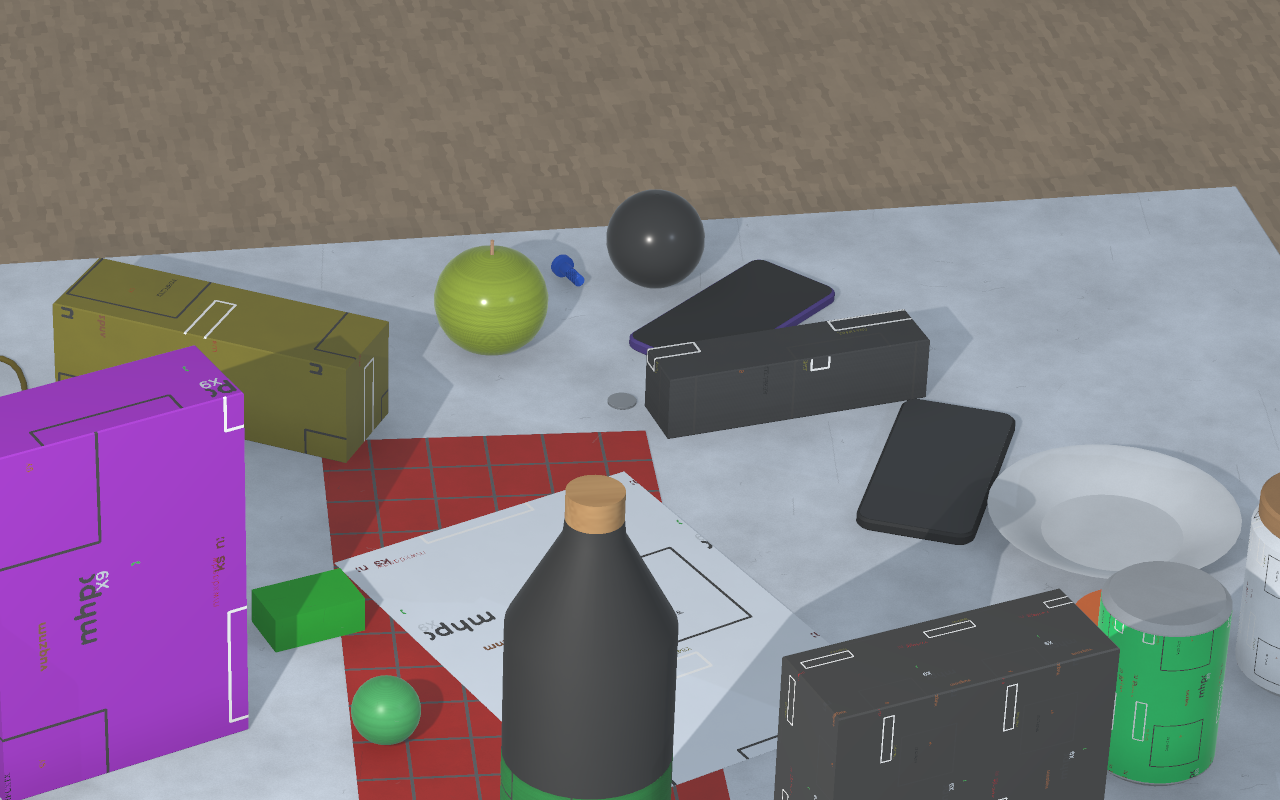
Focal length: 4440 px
**What is the distance between the camera and the spot at pixel [1125, 799]?**
8.3 feet

**Estimate how far from the lens the spot at pixel [297, 405] is.**
9.1 feet

**Is the phone at [738, 307] farther from the camera than the can at [1165, 669]?**
yes

**Along the camera's optical axis, how much farther is the bolt at [566, 269] than the spot at pixel [608, 797]?**
2.5 feet

**Out of the spot at pixel [1130, 127] and the spot at pixel [109, 331], which is closer in?**
the spot at pixel [109, 331]

